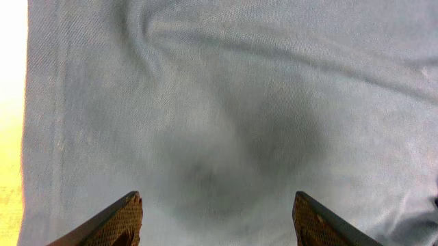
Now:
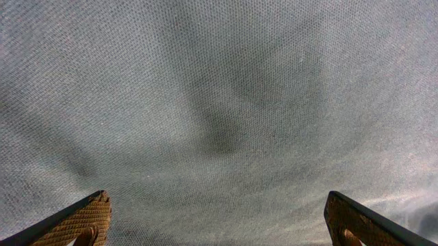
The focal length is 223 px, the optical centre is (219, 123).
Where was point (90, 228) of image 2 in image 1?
on the gripper
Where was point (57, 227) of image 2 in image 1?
on the gripper
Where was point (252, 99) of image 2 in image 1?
[210, 195]
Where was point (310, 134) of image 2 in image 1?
[255, 204]
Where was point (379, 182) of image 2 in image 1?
hidden
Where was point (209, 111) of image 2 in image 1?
[187, 207]
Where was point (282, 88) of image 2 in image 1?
[227, 186]
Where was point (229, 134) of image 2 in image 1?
[202, 217]
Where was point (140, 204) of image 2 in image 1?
out of view
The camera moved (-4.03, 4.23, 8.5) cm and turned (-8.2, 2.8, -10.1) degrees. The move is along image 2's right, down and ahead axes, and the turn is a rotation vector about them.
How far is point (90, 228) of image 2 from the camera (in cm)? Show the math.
In image 1: it moves with the camera, so can't triangulate
Depth by eye: about 8.2 cm
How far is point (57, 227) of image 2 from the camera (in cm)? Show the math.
In image 1: it moves with the camera, so can't triangulate
Depth by eye: about 6.5 cm
